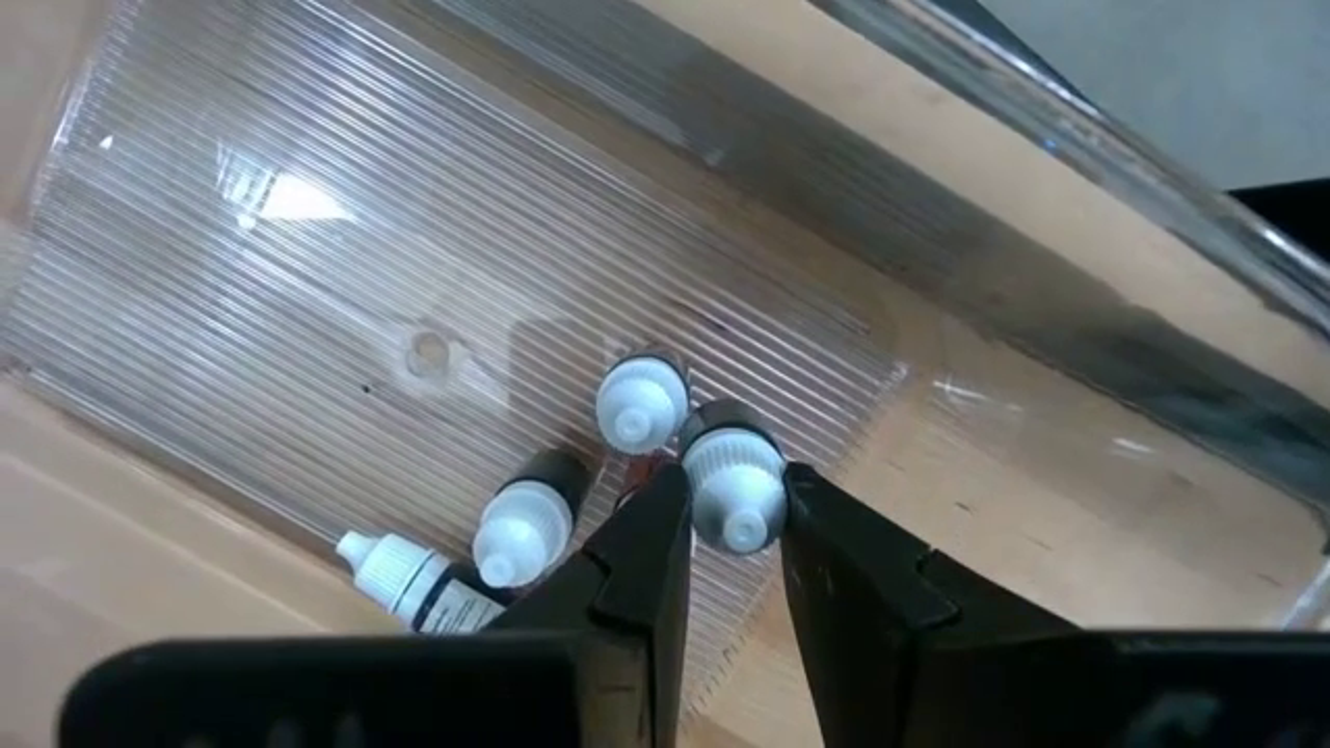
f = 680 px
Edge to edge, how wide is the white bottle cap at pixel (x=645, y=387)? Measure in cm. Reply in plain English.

My estimate is 1.8 centimetres.

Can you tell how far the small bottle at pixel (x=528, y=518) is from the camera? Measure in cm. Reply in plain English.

It's 14.3 centimetres away.

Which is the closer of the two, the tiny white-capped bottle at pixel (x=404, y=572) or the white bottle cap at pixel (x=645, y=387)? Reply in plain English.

The white bottle cap, I think.

